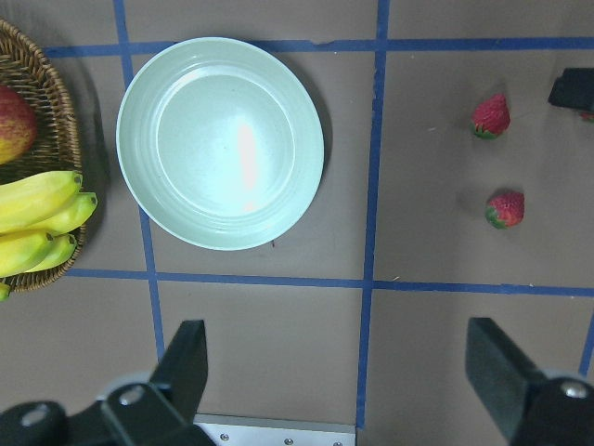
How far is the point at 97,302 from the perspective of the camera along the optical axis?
0.499 m

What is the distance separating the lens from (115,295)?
0.494 m

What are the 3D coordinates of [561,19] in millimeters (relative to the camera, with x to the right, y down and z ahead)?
(217, -171, 363)

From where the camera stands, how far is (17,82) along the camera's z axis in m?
0.418

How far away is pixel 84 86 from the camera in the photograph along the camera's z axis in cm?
41.9

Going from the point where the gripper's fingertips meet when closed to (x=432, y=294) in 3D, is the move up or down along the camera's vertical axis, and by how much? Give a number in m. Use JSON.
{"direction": "down", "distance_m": 0.037}

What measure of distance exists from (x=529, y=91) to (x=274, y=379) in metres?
0.403

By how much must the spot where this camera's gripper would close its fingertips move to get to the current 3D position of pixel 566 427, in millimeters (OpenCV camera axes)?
(40, 2, -75)

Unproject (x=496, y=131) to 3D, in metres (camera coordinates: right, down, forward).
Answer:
(0.164, -0.078, 0.372)

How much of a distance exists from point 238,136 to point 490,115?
0.741ft

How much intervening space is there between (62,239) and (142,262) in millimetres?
91

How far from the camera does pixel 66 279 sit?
493 millimetres

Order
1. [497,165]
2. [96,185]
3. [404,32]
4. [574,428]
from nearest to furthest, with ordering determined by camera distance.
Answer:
[574,428]
[404,32]
[497,165]
[96,185]

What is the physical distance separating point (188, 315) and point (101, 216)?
14.4 centimetres

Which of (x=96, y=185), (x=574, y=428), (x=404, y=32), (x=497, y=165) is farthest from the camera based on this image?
(x=96, y=185)

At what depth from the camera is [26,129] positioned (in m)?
0.400

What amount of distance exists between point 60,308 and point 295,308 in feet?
0.910

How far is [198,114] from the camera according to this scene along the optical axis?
41.2 centimetres

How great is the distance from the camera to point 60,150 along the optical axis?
0.425m

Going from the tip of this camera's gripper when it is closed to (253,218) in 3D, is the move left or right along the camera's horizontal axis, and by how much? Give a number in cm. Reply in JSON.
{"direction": "left", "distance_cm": 6.2}

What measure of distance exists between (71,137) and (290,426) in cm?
40.2

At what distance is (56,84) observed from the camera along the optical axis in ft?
1.255

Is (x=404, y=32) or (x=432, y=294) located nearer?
(x=404, y=32)

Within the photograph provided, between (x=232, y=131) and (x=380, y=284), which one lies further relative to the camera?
(x=380, y=284)

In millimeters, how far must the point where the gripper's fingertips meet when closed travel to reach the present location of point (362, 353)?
352

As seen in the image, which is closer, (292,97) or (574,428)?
(574,428)

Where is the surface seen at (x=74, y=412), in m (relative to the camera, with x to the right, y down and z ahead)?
(-0.285, 0.236, 0.537)
